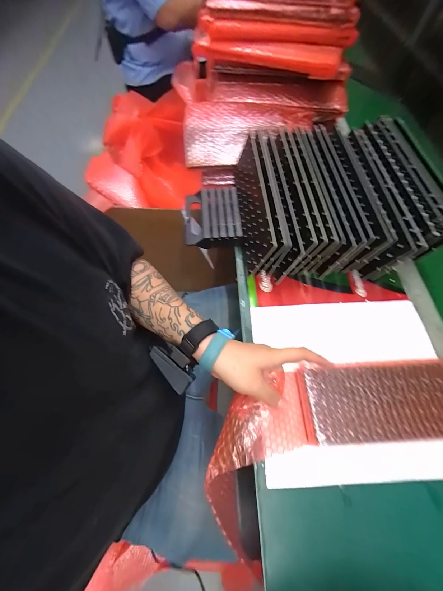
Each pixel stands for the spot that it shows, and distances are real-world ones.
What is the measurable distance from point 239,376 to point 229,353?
1.28 inches

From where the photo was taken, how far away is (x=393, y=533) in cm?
28.3

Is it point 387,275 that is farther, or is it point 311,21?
point 311,21

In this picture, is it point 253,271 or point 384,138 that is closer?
point 253,271

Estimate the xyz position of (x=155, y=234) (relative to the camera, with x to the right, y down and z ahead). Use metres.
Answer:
(-0.202, -0.189, 0.703)

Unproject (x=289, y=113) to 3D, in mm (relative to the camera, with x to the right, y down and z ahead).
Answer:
(153, -407, 509)

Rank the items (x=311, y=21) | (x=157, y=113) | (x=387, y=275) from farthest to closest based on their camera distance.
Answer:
(x=157, y=113) → (x=311, y=21) → (x=387, y=275)

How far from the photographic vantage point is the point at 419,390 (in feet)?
1.066

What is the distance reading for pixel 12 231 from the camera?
0.551 ft

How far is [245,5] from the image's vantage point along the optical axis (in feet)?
1.567

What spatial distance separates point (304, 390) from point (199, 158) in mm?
507

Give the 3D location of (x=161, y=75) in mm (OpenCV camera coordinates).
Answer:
(-278, -1014, 1049)

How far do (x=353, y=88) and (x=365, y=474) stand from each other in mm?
1142

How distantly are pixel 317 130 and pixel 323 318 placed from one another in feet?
1.200

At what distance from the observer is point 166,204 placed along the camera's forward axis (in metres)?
0.818

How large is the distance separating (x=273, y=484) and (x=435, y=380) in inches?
10.87

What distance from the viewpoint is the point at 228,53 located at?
1.552ft

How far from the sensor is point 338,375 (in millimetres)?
333

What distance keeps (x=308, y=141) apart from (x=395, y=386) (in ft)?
1.454

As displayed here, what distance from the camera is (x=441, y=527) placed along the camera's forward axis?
0.281 meters

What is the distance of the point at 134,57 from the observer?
1.041m

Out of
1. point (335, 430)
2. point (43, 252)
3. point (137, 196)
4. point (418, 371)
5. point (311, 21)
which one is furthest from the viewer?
point (137, 196)

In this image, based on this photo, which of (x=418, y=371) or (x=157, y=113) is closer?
(x=418, y=371)
